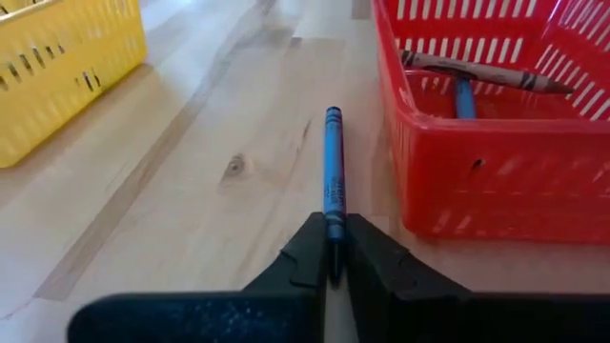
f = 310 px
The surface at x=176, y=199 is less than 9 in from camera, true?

Yes

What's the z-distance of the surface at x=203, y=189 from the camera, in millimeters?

110 mm

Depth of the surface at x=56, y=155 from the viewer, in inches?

5.0 in

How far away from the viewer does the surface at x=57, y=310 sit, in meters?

0.084 m

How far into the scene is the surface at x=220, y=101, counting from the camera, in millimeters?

147 mm

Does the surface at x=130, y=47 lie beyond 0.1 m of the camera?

Yes

